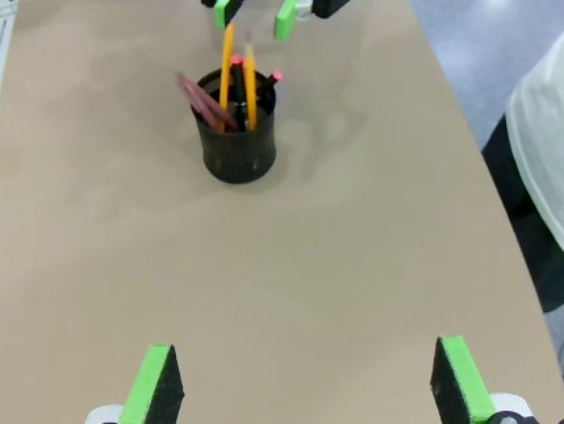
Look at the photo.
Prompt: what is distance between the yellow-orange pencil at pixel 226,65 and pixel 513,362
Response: Approximately 420 millimetres.

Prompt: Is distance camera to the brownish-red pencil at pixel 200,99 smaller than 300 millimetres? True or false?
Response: false

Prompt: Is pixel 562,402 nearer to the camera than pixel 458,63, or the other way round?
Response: Should be pixel 562,402.

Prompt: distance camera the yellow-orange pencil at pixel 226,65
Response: I'd estimate 448 millimetres.

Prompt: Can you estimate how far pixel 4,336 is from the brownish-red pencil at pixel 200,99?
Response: Somewhere around 326 millimetres.

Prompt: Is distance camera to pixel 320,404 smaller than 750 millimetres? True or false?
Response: true

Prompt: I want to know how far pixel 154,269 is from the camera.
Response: Pixel 154,269 sits about 479 millimetres away.

